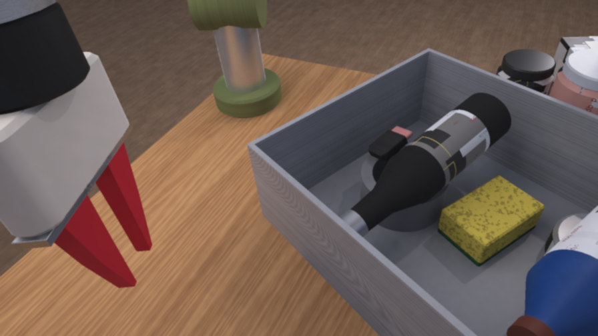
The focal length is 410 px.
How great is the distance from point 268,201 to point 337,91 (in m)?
0.32

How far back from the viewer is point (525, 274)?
43.1 centimetres

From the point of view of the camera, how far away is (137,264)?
0.49 metres

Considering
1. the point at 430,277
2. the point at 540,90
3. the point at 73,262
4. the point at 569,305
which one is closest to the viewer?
the point at 569,305

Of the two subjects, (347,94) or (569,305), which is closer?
(569,305)

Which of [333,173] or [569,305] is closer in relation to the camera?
[569,305]

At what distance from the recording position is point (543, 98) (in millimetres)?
461

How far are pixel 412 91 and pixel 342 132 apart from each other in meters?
0.13

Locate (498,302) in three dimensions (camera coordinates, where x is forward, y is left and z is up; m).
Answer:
(0.411, -0.201, -0.136)

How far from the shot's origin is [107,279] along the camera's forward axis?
0.31 meters

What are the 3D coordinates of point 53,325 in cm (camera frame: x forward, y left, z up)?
(43.8, 26.4, -17.0)

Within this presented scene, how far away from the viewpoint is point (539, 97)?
46.4cm

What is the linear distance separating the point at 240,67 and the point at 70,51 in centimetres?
42.9

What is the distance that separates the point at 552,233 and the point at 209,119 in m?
0.52

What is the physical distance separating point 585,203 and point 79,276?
604mm

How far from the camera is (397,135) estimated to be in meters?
0.50

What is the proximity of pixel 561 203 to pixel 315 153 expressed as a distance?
306 mm

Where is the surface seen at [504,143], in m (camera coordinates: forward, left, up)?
(0.532, -0.268, 0.033)

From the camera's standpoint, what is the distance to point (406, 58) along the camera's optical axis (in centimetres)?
200.3

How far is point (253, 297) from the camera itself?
442 millimetres

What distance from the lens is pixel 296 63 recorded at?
808 millimetres

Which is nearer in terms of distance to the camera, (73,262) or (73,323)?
(73,323)

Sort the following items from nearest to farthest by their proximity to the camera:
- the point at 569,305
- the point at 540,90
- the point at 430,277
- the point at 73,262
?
the point at 569,305 < the point at 430,277 < the point at 73,262 < the point at 540,90
